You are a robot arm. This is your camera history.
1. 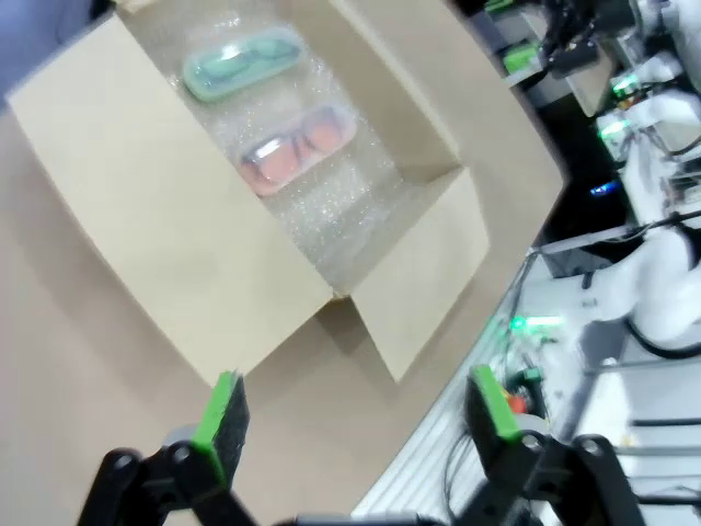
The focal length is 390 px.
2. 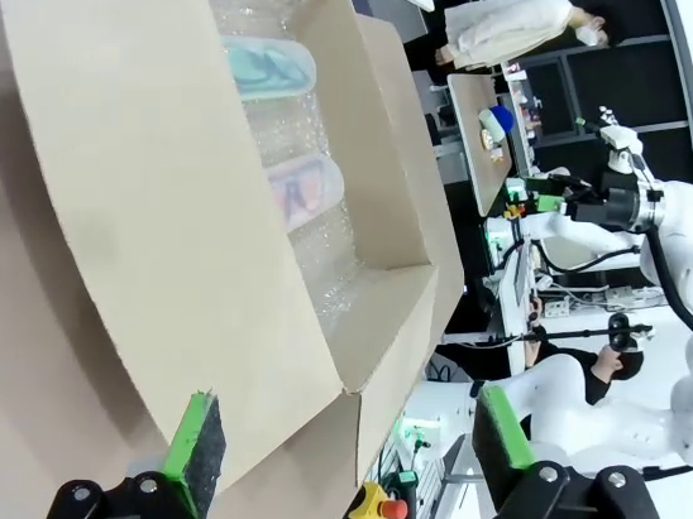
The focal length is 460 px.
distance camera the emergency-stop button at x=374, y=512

0.740 m

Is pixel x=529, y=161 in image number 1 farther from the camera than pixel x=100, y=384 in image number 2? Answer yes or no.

yes

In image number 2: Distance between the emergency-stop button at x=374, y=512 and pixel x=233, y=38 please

0.770 m

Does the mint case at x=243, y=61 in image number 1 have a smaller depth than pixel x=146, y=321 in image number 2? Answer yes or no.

no

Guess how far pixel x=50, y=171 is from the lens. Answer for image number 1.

0.251 m

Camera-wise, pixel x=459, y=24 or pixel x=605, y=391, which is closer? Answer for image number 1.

pixel x=459, y=24

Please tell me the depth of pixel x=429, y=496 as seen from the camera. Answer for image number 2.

1.155 m

